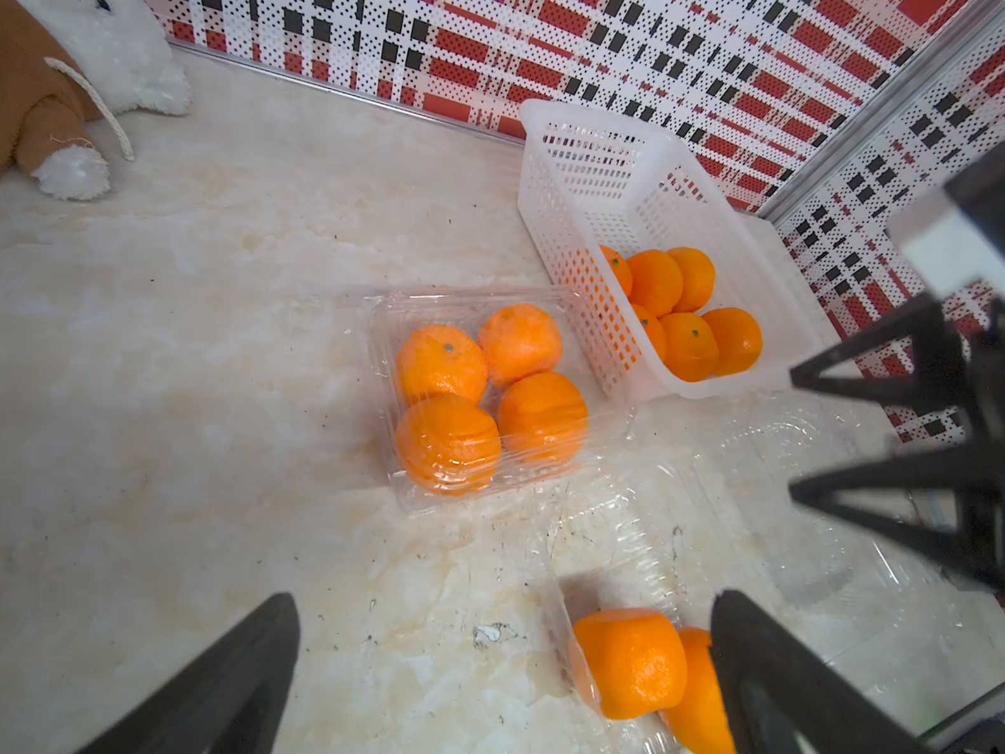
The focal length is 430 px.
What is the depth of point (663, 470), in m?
0.423
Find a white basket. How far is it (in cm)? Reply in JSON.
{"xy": [613, 185], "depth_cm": 59.5}
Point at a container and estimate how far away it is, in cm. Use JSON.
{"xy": [402, 312], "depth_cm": 39.3}
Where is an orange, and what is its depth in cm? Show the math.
Location: (630, 641)
Edges: (591, 675), (682, 643)
Size in pixels = sqrt((682 - 591)^2 + (675 - 643)^2) = 96 px
Physical size ≈ 6.2 cm
Distance = focal length * physical size / size in pixels = 430 * 6.2 / 96 = 27.8 cm
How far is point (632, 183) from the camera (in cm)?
60.5
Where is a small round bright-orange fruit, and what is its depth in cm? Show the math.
Location: (520, 333)
Edges: (506, 307), (531, 373)
Size in pixels = sqrt((531 - 506)^2 + (373 - 307)^2) = 71 px
Physical size ≈ 5.6 cm
Distance = focal length * physical size / size in pixels = 430 * 5.6 / 71 = 33.9 cm
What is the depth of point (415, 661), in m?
0.270
